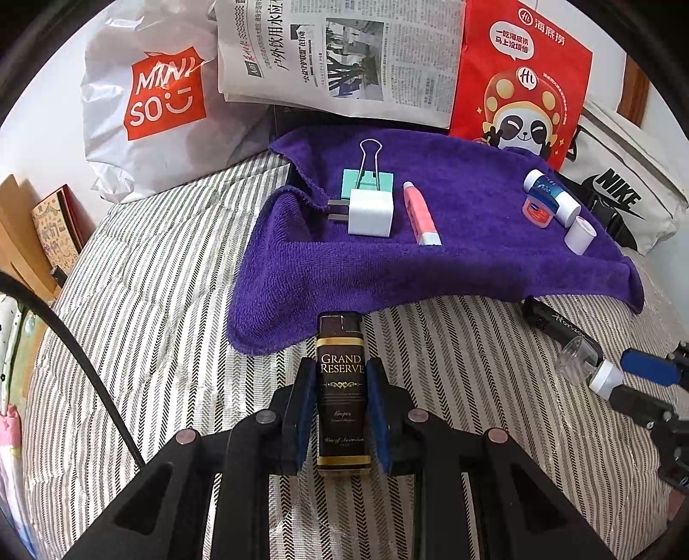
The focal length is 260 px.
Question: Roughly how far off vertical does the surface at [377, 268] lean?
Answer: 13°

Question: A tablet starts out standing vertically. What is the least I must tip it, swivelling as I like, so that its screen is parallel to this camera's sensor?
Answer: 50°

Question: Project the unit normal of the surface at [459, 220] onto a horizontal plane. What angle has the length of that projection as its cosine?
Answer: 89°

